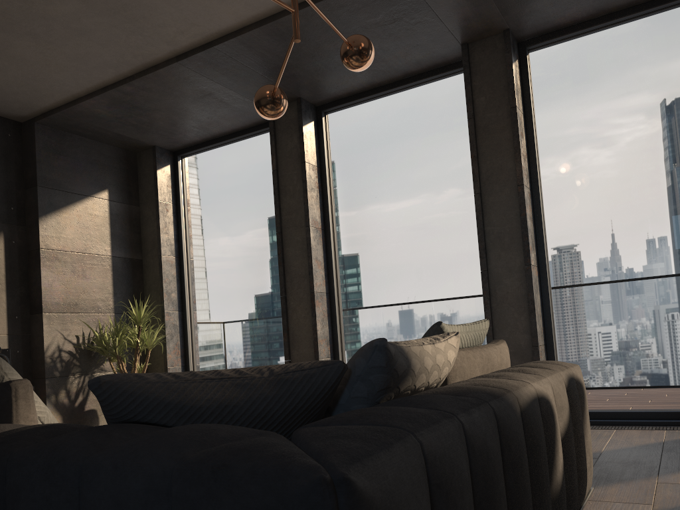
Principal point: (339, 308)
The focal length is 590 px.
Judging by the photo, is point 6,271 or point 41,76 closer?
point 41,76

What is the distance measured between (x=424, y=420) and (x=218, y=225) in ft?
18.2

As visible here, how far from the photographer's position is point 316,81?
5.10 m

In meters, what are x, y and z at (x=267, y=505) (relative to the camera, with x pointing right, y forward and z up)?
(-0.09, 0.73, -0.25)

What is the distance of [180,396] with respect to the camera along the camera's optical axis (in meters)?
1.16

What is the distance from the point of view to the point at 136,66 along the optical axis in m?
4.70

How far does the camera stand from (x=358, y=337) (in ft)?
17.7

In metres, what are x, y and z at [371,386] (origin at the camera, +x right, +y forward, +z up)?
(0.07, 1.29, -0.17)

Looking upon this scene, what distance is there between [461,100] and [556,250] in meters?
1.51

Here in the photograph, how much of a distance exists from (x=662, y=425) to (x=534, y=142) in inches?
90.0

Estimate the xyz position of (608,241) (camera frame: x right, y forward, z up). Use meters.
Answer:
(1.99, 4.34, 0.50)

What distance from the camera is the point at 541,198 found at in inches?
181

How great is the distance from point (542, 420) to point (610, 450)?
2046mm

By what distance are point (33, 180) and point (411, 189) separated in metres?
3.53

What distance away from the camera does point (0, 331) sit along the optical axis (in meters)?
5.27

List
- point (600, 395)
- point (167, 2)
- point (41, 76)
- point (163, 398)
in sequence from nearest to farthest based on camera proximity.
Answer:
point (163, 398) < point (167, 2) < point (600, 395) < point (41, 76)

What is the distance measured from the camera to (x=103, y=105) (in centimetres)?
527

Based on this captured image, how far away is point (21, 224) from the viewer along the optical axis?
5.53m

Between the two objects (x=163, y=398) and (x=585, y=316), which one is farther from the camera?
(x=585, y=316)

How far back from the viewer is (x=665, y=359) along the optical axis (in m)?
4.14

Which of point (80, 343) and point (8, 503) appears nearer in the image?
point (8, 503)

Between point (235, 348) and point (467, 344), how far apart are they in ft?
14.0

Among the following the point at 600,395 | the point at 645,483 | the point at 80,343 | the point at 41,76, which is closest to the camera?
the point at 645,483
